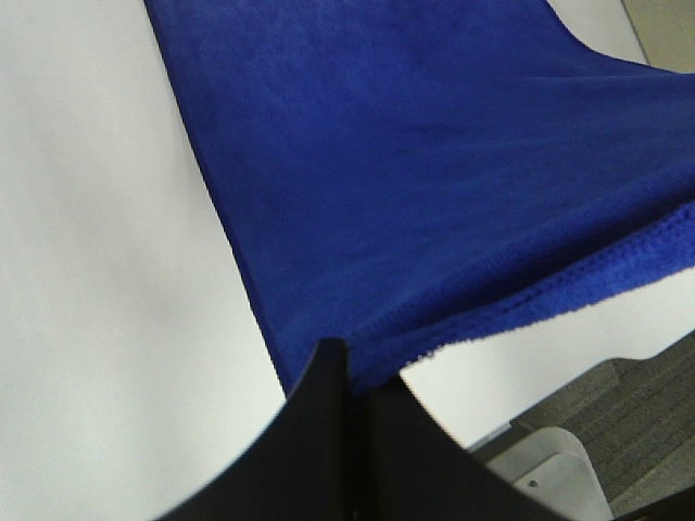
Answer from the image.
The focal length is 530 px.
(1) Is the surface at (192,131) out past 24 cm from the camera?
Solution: yes
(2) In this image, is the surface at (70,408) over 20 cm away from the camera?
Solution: yes
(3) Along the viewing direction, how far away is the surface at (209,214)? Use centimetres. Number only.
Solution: 39.3
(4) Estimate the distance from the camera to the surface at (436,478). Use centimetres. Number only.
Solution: 6.7
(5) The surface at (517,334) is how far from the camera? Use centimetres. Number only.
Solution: 46.1
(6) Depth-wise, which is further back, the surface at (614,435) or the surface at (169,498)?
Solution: surface at (614,435)
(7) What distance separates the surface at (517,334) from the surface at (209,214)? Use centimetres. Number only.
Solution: 27.5
